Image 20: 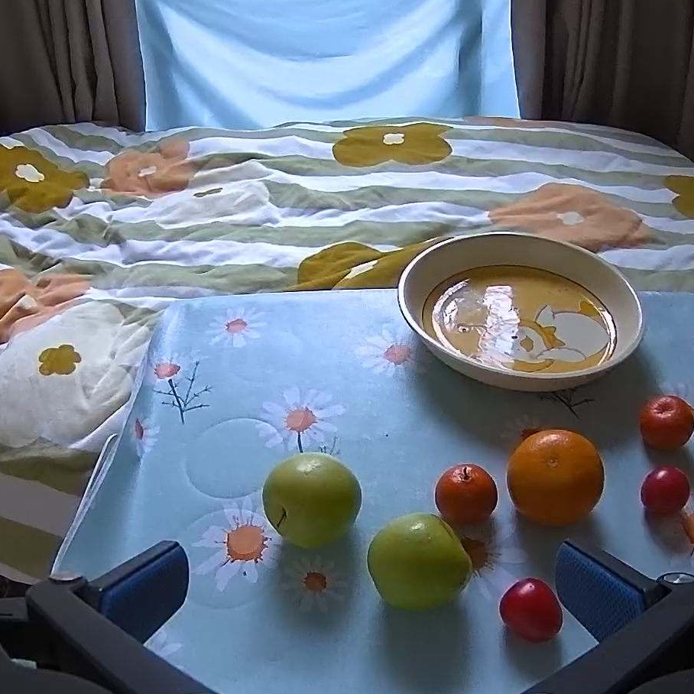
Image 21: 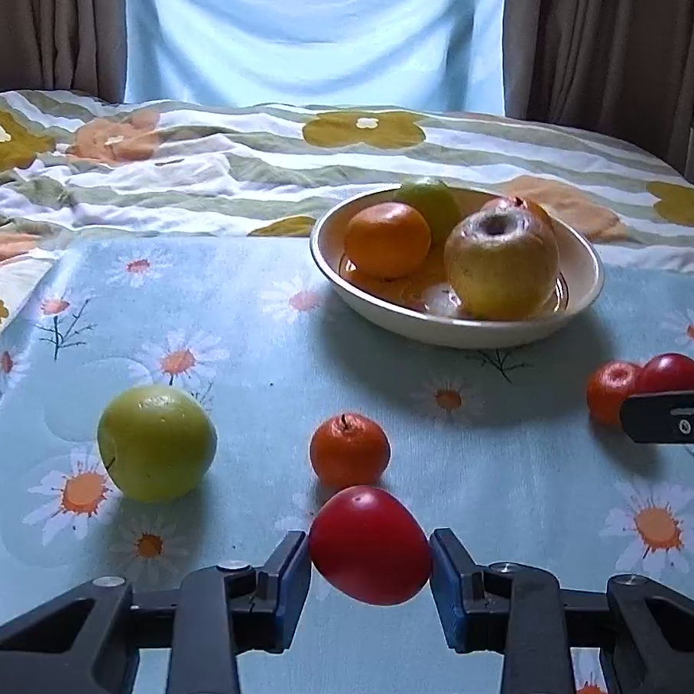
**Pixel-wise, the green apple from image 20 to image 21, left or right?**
left

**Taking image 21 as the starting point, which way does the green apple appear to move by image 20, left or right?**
right

